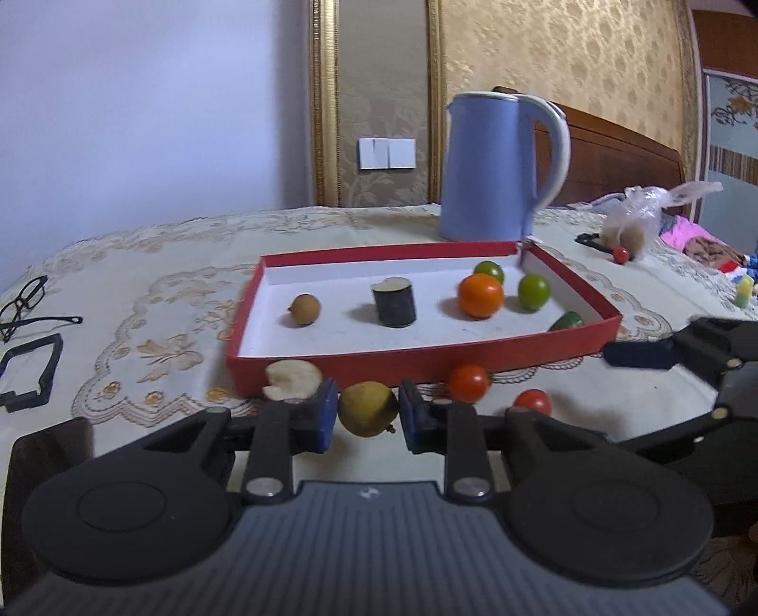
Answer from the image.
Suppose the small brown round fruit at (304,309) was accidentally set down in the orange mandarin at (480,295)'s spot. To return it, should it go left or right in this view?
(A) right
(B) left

(B) left

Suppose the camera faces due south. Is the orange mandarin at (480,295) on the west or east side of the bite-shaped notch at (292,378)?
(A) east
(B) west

(B) west

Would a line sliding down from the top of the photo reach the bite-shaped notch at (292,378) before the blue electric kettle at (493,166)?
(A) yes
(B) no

(B) no

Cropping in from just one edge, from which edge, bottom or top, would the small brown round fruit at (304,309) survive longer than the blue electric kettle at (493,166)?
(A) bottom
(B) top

(B) top

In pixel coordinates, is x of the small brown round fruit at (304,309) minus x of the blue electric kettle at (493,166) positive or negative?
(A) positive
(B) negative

(B) negative

